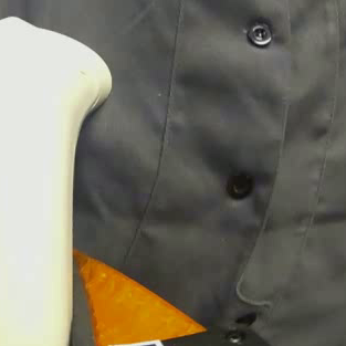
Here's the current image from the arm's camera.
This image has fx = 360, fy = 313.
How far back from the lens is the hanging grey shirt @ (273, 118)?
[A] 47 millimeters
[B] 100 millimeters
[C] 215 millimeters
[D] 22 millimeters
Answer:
C
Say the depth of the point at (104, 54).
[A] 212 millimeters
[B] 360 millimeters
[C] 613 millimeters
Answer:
A
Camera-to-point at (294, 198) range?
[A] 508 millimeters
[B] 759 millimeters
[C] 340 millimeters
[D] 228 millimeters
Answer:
D
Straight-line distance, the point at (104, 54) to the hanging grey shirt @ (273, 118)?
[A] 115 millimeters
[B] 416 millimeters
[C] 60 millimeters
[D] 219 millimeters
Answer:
A
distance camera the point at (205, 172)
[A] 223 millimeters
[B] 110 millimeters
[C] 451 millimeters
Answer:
A
